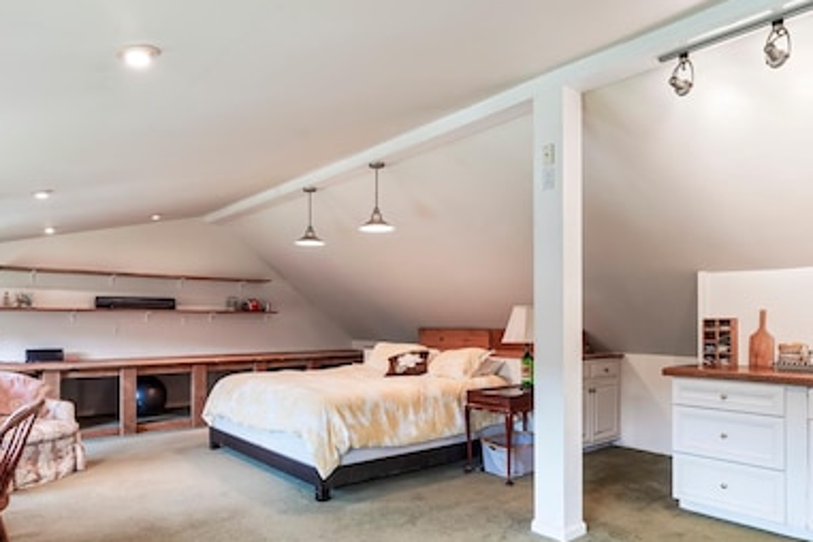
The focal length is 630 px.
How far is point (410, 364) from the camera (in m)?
5.832
